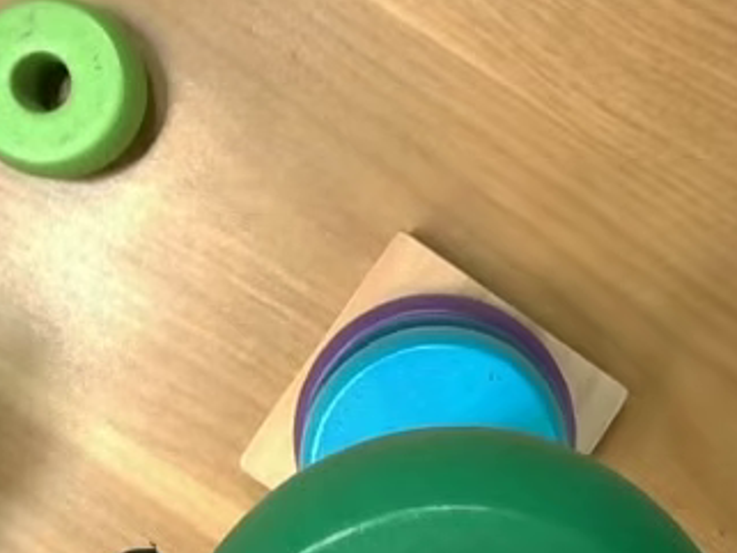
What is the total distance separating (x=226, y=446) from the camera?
285 mm

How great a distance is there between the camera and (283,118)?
11.02 inches

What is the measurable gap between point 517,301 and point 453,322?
0.06 meters

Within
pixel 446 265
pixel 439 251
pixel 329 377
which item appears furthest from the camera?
pixel 439 251

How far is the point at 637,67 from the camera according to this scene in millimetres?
271

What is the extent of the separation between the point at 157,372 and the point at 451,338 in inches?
4.56

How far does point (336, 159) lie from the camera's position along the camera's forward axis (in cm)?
27.9

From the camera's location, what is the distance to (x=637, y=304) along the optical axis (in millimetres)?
274

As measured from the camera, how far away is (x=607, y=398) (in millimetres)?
255

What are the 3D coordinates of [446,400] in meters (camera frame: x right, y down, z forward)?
(0.018, 0.028, 0.202)

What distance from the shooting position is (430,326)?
0.720 ft

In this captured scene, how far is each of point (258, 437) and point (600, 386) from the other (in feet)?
0.33

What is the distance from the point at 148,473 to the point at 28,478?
0.04 m

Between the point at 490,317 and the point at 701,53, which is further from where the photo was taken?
the point at 701,53

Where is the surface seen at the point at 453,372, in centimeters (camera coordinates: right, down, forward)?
(2.0, 2.2, 20.2)

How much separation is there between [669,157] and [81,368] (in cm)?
19.5

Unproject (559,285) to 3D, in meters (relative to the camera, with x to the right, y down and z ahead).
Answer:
(0.060, 0.003, 0.275)

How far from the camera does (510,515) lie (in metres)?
0.08

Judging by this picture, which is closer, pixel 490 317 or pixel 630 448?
pixel 490 317

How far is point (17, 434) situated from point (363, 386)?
0.14 m

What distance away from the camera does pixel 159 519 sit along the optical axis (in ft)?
0.94

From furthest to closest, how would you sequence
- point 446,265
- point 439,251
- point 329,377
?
point 439,251 > point 446,265 > point 329,377
